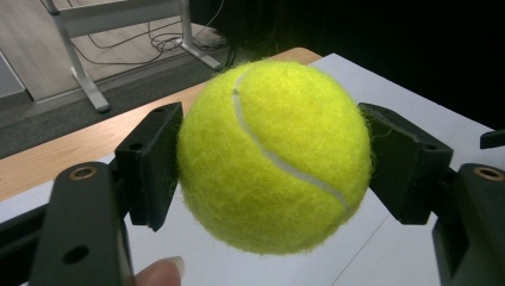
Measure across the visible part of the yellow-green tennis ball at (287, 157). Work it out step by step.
True size ≈ 6.6 cm
Opposite edges: (178, 157), (369, 157)
Size in the image = 369 − 178 = 191 px
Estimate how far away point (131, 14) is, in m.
1.54
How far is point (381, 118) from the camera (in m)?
0.09
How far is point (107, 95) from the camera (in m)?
1.56
